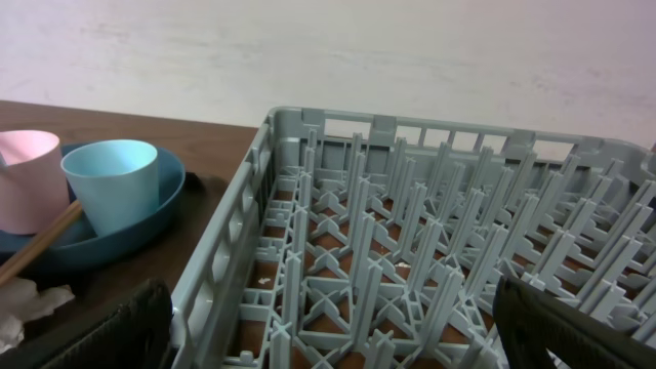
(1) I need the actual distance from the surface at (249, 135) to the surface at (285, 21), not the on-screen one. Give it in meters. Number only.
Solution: 0.194
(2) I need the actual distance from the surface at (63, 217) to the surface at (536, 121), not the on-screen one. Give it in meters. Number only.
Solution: 0.670
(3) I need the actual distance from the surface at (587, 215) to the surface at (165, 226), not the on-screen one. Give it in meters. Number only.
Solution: 0.437
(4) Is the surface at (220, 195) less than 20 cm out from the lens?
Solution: no
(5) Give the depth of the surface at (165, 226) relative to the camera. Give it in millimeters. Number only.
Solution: 337
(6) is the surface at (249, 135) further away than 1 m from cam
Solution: no
